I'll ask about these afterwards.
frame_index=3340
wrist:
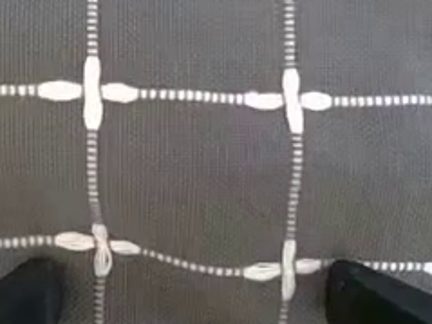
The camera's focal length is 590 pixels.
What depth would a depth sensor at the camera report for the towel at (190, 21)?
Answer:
The towel at (190, 21) sits about 10.1 centimeters away.
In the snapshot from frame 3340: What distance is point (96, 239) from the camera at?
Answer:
It's 10.3 centimeters away.
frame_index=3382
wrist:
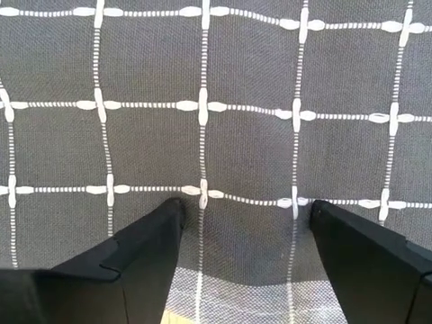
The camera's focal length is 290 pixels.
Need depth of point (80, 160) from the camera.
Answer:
10.6 centimeters, roughly.
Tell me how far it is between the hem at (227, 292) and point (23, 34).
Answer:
The distance is about 12.1 centimeters.
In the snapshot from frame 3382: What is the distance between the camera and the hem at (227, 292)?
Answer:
It's roughly 11.5 centimeters from the lens.
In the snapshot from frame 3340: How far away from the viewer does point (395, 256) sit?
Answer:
The depth is 11.3 centimeters.
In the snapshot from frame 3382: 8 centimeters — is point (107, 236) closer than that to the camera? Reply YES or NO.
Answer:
NO
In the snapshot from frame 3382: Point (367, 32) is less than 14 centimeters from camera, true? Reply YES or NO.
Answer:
YES
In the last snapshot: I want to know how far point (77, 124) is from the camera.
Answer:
10.3 centimeters from the camera.
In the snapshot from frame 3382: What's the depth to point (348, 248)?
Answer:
8.0 centimeters or so.
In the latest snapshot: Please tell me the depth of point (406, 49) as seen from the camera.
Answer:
I'd estimate 10.0 centimeters.
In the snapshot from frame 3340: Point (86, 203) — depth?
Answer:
Approximately 10.1 centimeters.
